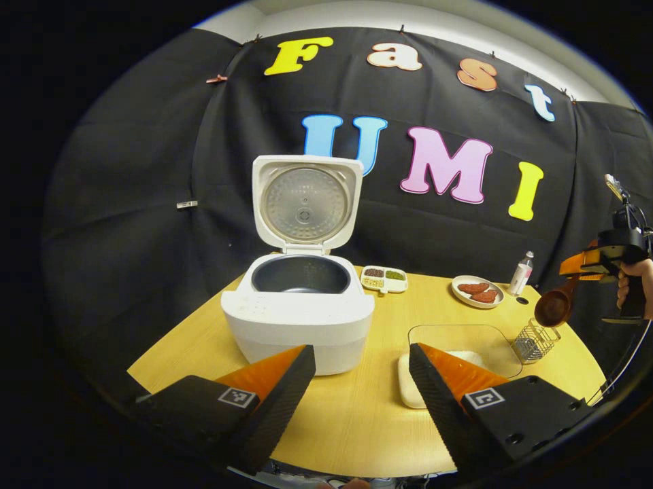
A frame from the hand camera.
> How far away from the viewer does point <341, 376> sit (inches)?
Approx. 13.3 in.
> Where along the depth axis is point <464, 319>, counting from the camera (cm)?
Approx. 48.7 cm.
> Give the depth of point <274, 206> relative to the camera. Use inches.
Approx. 19.3 in.
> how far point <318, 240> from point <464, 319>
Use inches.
Approx. 18.7 in.
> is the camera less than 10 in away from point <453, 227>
No.
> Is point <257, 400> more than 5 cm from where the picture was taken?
Yes.
